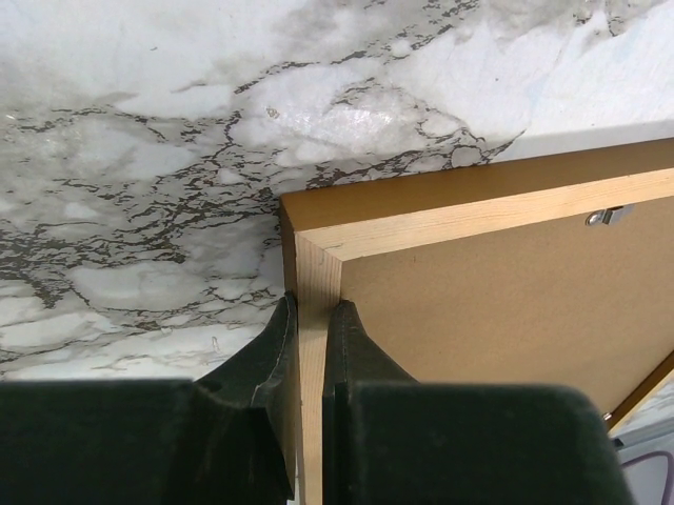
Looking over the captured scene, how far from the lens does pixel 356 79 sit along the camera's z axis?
11.4 centimetres

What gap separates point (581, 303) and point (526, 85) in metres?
0.143

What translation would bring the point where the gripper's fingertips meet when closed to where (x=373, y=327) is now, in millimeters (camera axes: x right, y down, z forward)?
(21, 11, 26)

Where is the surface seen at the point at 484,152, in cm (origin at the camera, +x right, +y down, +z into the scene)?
(5.2, -3.8, 14.7)

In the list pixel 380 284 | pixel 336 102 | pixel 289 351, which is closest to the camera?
pixel 289 351

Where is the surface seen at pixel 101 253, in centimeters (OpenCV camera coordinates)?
(-7.2, -0.1, 12.3)

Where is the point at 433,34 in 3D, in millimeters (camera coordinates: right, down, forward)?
(26, -62, 113)

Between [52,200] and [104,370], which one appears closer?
[52,200]

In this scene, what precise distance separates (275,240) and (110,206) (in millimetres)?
51

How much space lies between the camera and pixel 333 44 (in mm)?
106

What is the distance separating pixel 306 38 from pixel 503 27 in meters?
0.059

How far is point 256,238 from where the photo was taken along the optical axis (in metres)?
0.139

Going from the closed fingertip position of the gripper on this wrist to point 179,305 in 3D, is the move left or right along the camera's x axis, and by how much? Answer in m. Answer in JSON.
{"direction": "left", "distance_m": 0.051}

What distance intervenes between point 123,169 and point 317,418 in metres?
0.135

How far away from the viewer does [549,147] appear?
0.156 meters

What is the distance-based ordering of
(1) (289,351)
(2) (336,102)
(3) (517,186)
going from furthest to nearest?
(3) (517,186) > (2) (336,102) > (1) (289,351)

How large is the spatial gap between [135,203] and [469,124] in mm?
107

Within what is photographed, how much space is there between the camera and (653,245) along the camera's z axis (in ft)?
0.694

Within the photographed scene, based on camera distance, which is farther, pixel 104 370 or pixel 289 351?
pixel 104 370

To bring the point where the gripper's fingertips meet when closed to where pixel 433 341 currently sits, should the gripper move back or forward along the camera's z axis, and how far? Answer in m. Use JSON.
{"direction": "forward", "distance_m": 0.049}

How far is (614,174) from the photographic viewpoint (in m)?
0.148

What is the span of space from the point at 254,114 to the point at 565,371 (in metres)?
0.280

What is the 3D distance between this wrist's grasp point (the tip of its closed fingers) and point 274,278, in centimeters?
2.2

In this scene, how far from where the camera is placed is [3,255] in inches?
4.48

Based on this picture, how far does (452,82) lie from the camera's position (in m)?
0.124

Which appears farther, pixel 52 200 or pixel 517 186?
pixel 517 186

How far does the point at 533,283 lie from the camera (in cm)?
19.5
